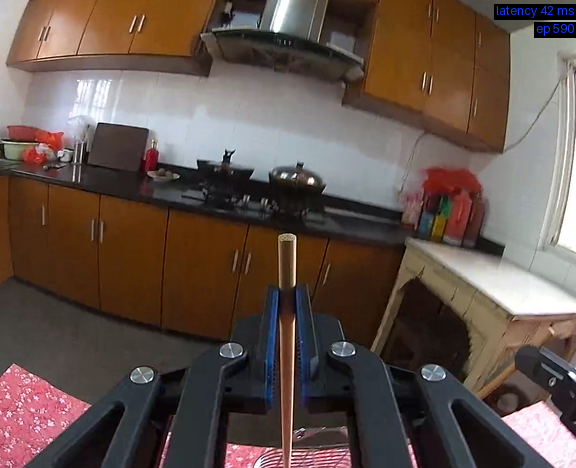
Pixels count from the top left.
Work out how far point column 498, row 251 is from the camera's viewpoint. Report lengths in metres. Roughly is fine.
~1.4 m
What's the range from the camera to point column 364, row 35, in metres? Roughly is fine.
~1.4 m
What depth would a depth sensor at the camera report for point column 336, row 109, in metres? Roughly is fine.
~1.7 m
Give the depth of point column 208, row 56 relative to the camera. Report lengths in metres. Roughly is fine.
~1.4 m
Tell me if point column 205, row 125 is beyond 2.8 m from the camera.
no
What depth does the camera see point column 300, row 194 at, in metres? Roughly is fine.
~1.5 m
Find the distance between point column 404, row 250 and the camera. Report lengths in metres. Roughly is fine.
~1.4 m
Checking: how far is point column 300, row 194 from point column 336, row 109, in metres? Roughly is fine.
~0.7 m
